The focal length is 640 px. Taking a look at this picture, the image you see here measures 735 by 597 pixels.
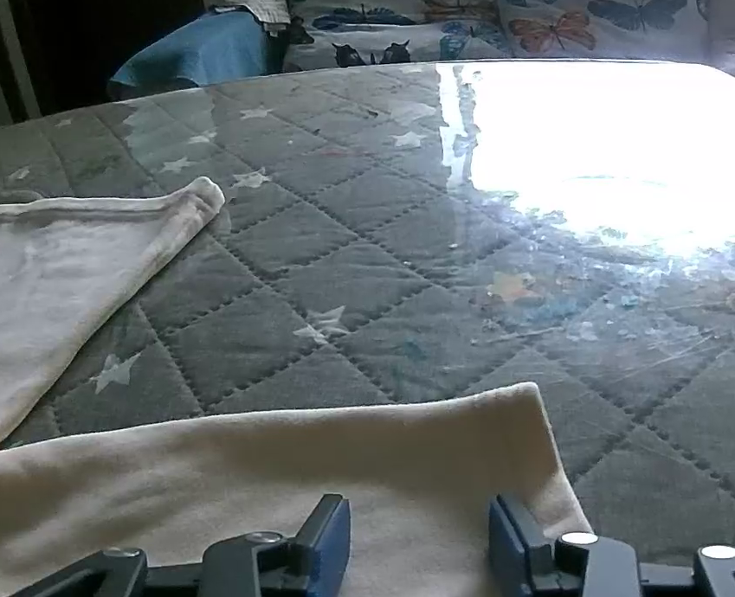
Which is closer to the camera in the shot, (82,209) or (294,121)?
(82,209)

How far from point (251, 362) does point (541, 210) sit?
0.529 feet

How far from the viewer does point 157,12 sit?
222.5 centimetres

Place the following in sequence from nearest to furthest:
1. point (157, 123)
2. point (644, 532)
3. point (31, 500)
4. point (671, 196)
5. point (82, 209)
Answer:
point (644, 532), point (31, 500), point (671, 196), point (82, 209), point (157, 123)

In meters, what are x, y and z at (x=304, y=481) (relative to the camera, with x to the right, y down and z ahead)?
(-0.019, 0.053, 0.184)

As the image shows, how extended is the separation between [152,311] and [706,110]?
387 mm

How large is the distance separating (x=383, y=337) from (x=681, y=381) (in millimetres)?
112

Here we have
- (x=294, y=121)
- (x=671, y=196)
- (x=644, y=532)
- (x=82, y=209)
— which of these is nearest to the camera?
(x=644, y=532)

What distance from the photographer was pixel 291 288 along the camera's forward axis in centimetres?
28.2

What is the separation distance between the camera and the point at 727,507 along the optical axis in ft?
0.530

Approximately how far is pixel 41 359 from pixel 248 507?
139 mm

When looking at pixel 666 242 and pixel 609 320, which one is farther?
pixel 666 242

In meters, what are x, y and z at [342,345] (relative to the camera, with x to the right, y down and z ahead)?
(-0.010, 0.018, 0.246)

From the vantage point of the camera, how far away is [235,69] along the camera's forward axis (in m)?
1.487

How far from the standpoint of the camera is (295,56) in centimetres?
162.3

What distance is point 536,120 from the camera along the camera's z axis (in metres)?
0.407

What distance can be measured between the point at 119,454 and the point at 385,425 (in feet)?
0.295

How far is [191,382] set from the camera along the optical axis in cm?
24.1

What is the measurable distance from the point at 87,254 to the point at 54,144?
271 mm

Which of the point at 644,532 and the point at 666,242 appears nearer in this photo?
the point at 644,532

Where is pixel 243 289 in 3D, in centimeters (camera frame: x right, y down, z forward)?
(-5.6, -0.5, 28.8)

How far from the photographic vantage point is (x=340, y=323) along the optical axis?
0.259m

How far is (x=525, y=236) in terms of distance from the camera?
29.3 cm
